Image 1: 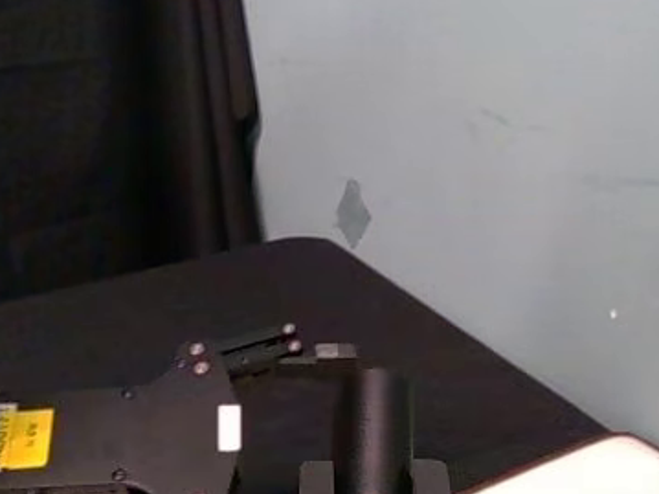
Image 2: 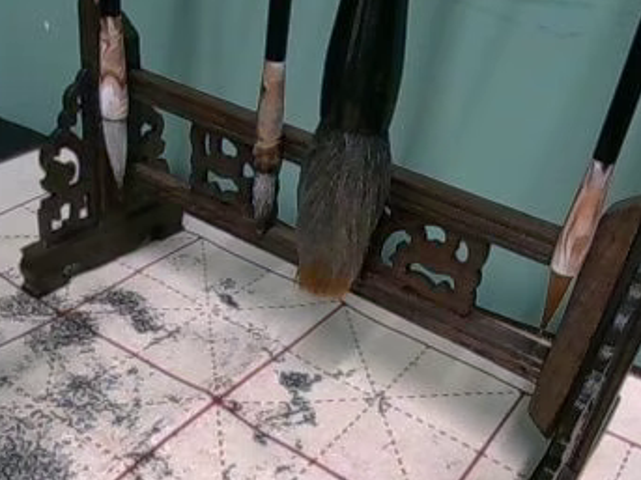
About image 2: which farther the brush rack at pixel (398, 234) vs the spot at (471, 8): The spot at (471, 8)
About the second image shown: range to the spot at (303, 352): 342 millimeters
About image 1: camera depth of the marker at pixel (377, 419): 166 millimeters
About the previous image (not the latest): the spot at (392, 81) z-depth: 625 millimeters
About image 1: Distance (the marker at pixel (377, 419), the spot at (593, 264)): 338 millimeters
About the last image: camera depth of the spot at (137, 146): 353 millimeters
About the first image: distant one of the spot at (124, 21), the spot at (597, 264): The spot at (124, 21)
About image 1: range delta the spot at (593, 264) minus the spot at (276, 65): -364 millimeters
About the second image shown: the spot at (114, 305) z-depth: 357 millimeters
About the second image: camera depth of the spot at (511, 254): 383 millimeters
